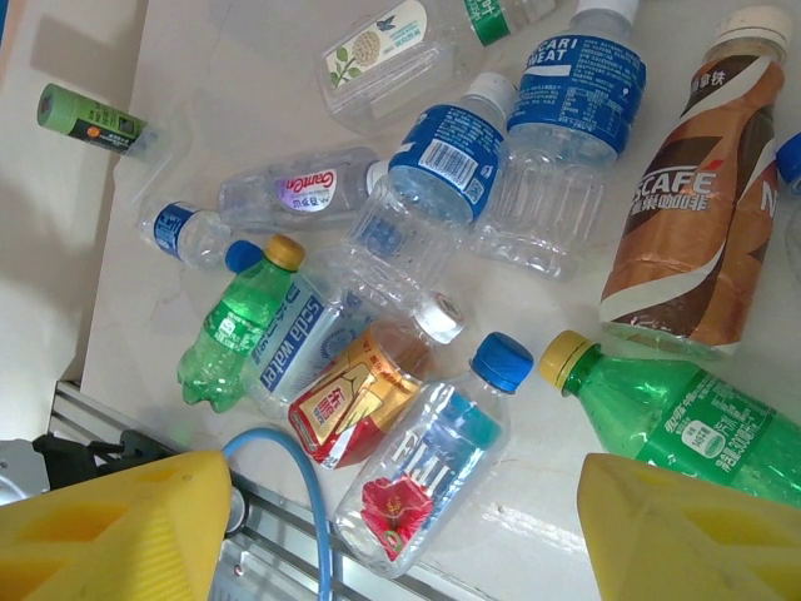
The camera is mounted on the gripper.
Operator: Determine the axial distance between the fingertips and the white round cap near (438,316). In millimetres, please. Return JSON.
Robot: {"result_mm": 188}
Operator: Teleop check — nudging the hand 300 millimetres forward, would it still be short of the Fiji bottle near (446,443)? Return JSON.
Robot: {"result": false}
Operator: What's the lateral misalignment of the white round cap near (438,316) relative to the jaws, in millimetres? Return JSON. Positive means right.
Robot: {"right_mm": 21}
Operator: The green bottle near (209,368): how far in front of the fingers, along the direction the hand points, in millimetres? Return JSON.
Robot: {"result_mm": 264}
